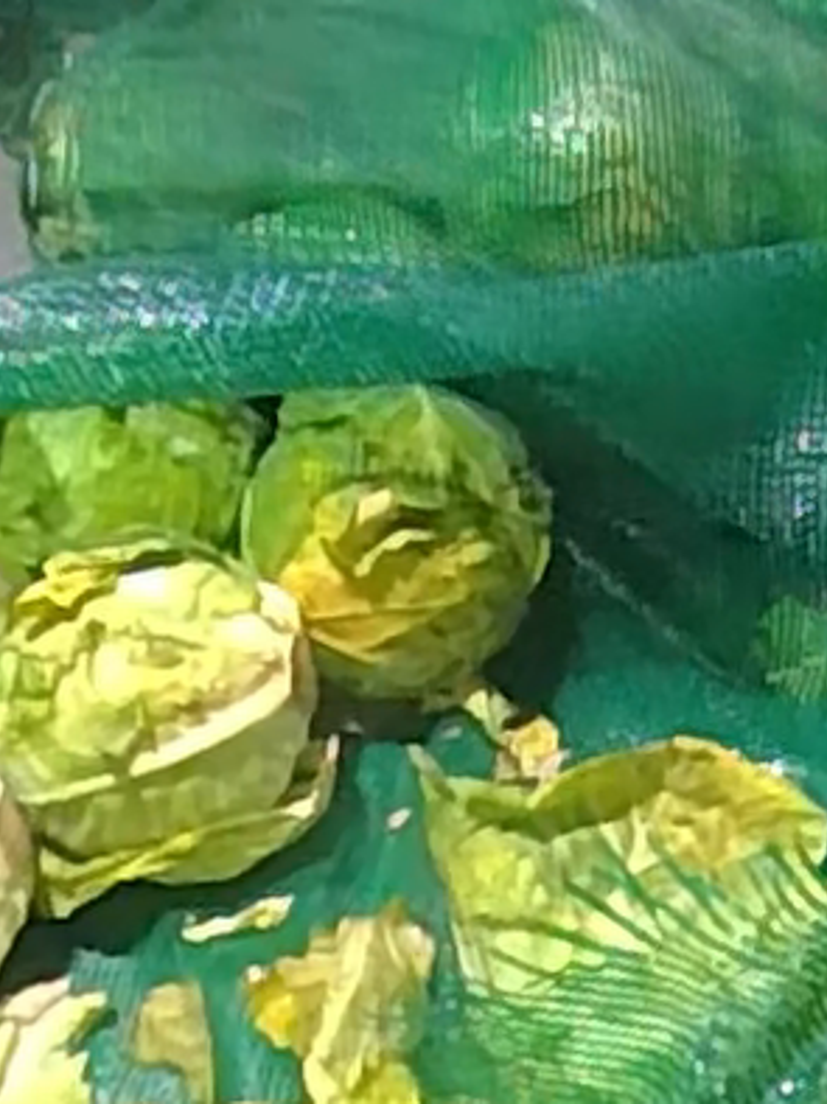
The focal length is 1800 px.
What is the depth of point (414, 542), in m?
0.743
